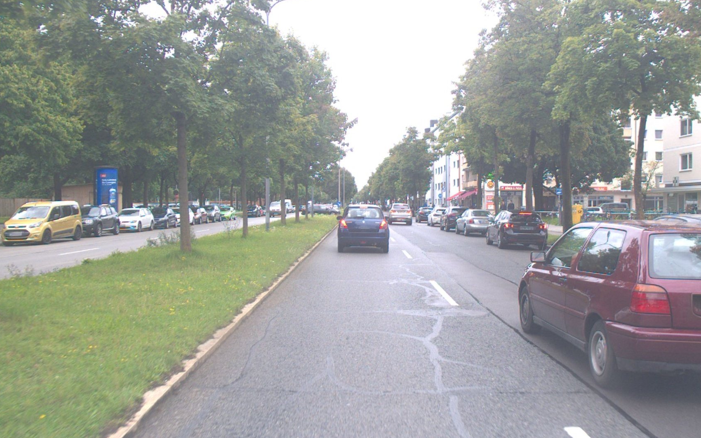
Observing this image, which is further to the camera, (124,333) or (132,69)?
(132,69)

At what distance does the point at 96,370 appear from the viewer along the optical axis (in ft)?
17.6

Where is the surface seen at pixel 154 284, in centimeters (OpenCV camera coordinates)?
(-307, 98, 1057)

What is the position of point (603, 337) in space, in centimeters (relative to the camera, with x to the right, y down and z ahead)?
(224, 100, 585)

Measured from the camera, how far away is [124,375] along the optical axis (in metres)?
5.19

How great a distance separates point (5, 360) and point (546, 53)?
854 inches

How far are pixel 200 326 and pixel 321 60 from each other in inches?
1135

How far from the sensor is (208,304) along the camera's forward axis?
867 cm

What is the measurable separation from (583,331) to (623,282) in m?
0.89

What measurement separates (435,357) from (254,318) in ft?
10.0

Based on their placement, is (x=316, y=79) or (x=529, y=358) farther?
(x=316, y=79)

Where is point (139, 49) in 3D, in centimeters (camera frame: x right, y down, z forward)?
(-411, -315, 1305)

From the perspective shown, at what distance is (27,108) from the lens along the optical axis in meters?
36.8

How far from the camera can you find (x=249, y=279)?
11569 millimetres

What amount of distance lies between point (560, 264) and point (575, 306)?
76cm

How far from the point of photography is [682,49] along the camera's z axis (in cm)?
1801

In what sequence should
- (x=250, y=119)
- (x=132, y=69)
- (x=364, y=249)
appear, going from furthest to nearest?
(x=364, y=249) > (x=250, y=119) > (x=132, y=69)

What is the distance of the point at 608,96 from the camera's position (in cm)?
1767

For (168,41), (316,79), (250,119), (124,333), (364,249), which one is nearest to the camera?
(124,333)

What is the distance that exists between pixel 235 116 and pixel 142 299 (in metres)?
7.61

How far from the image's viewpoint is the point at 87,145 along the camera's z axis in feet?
160

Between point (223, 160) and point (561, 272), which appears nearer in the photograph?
point (561, 272)

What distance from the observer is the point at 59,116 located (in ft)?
136
